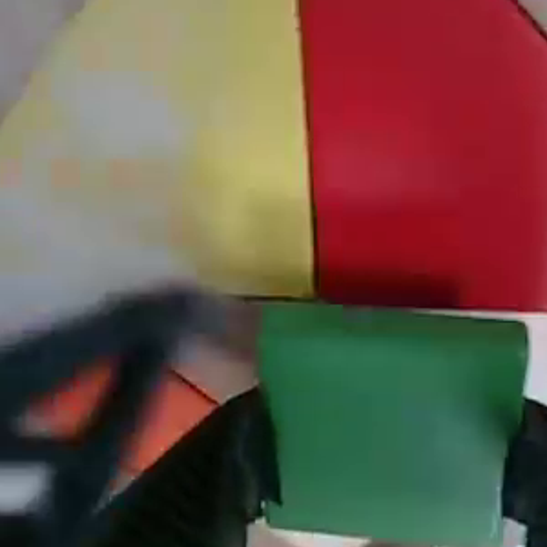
(1) How wide is the green square at (383, 458), so I know how far to open the claw (inches)?
Solution: 1.4 in.
(2) How far back from the lens is the green square at (383, 458) (inches)?
Solution: 4.5 in.
(3) How much distance separates the camera from the red triangle at (464, 177) (inches)?
Solution: 4.2 in.
